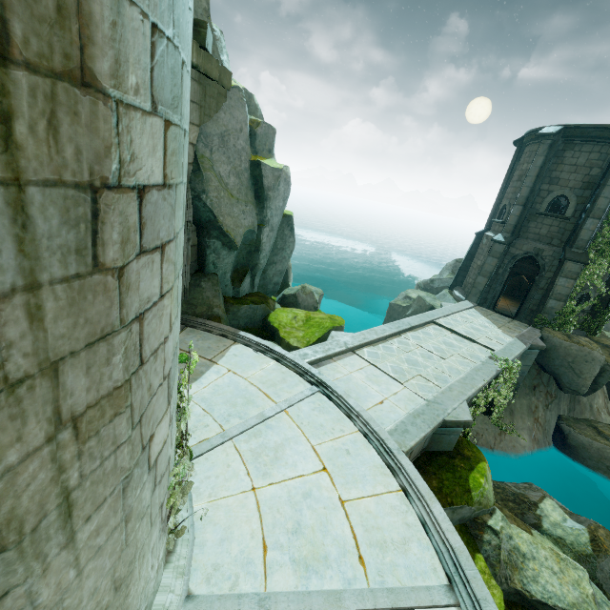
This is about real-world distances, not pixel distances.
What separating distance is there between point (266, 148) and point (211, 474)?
35.5 ft

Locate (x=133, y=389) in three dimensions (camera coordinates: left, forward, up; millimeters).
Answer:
(1127, 2010, -556)

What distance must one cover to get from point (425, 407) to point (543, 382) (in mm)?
12436

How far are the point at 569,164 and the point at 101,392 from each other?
828 inches

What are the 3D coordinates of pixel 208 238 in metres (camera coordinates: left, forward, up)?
(3.09, 9.74, 2.12)

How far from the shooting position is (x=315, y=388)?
26.3 ft

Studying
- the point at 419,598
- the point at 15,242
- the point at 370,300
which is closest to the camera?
the point at 15,242

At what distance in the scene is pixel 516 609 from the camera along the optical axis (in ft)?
21.2

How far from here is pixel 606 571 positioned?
8.26 m

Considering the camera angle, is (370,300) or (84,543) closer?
(84,543)

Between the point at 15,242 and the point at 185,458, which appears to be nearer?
the point at 15,242

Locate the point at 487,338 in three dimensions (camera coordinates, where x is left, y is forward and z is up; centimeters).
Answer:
(-818, 1366, -152)

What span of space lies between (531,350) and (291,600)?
15.0 meters

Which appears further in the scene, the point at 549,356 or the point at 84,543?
the point at 549,356

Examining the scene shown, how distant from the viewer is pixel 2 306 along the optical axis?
1.09 meters

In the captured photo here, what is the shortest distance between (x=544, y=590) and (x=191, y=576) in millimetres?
7604

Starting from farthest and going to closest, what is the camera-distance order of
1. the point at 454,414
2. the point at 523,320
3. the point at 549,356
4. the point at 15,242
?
the point at 523,320
the point at 549,356
the point at 454,414
the point at 15,242

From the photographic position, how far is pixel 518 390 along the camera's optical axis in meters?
15.9

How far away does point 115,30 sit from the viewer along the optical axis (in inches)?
48.4

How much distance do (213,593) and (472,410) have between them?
877 centimetres

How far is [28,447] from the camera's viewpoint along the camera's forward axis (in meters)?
1.34

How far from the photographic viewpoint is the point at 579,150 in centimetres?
1488

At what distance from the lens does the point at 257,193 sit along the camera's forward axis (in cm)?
1112
